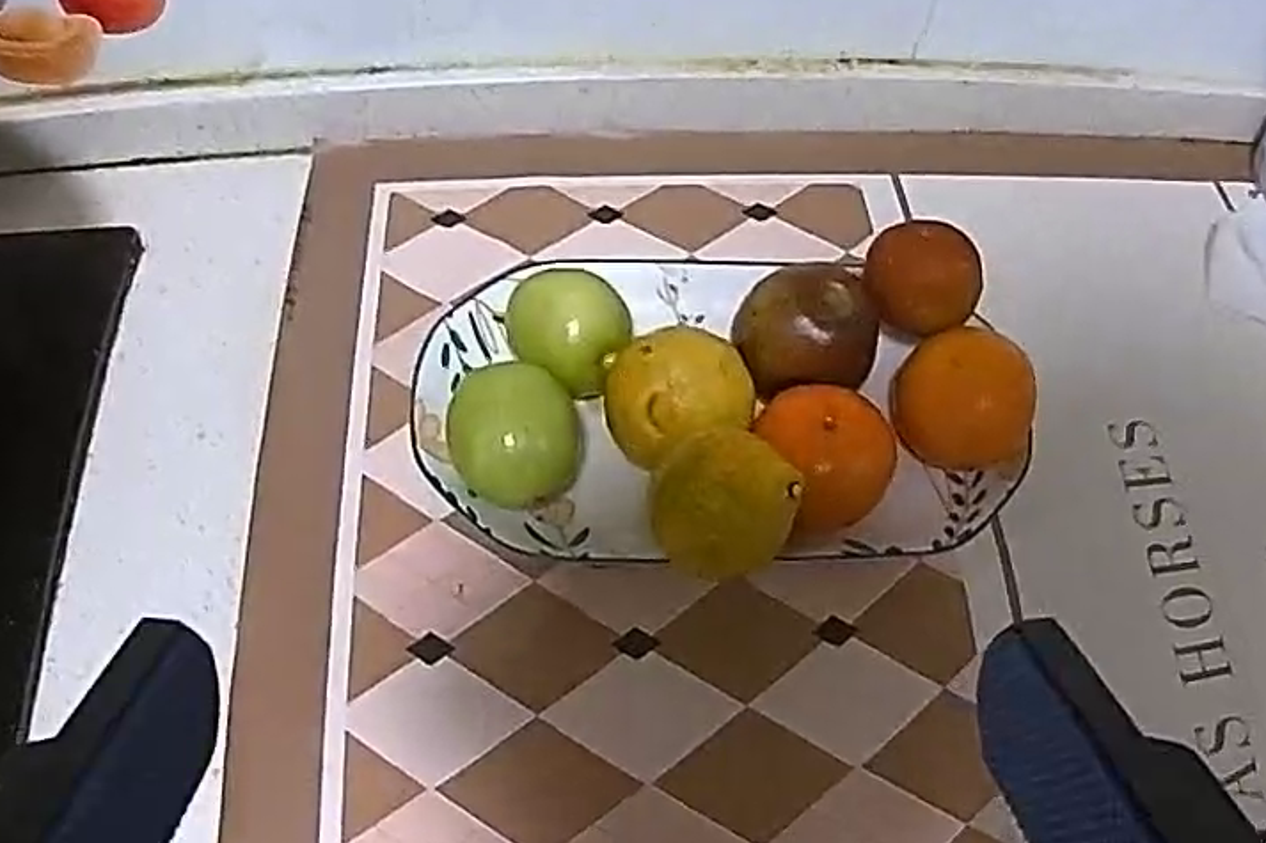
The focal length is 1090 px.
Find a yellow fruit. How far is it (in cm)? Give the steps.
Position in the image: (677, 382)
Endpoints: (607, 420), (743, 360)
Size in the image = sqrt((743 - 607)^2 + (420 - 360)^2) = 149 px
Physical size: about 6.0 cm
Depth = focal length * physical size / size in the image = 1090 * 6.0 / 149 = 43.9 cm
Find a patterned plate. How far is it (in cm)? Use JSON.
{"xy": [934, 512], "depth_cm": 45.0}
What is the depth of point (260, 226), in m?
0.569
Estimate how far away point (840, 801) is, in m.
0.386
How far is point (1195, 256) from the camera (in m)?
0.567
